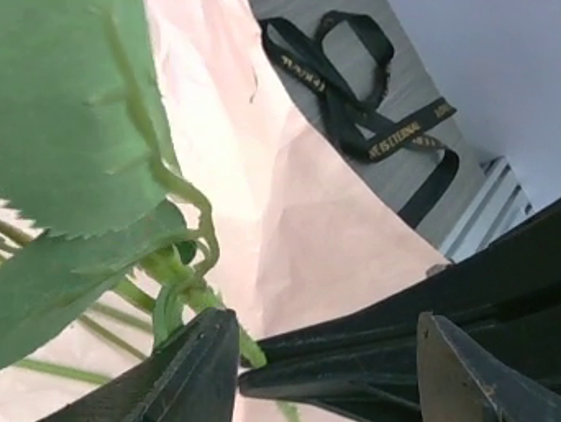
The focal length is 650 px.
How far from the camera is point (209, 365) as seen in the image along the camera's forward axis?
11.8cm

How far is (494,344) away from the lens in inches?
7.47

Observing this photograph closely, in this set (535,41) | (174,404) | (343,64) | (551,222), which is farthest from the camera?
(535,41)

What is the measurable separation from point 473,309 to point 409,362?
26 millimetres

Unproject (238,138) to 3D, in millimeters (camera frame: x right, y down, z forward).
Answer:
(-31, -55, 506)

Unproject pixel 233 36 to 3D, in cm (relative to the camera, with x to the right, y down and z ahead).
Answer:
(-3.5, -13.4, 51.0)

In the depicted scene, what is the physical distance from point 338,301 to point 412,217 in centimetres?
20.0

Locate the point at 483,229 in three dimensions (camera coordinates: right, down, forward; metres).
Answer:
(0.233, 0.021, 0.721)

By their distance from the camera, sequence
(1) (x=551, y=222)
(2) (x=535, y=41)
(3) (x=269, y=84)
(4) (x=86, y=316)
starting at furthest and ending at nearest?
1. (2) (x=535, y=41)
2. (3) (x=269, y=84)
3. (4) (x=86, y=316)
4. (1) (x=551, y=222)

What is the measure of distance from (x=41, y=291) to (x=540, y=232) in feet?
0.46

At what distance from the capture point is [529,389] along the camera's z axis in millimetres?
91

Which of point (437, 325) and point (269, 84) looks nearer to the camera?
point (437, 325)

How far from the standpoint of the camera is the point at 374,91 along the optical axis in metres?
0.64

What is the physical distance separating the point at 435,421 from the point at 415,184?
0.56 m

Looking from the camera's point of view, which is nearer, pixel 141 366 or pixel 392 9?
pixel 141 366

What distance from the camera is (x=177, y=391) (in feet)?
0.31

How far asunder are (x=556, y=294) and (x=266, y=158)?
14.11 inches

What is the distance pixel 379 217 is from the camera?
49.5 centimetres

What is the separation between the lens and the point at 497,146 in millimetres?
794

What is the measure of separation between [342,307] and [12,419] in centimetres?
22.6

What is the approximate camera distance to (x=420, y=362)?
13.7cm

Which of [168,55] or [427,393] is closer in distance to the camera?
[427,393]

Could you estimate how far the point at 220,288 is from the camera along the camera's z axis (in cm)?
46.4
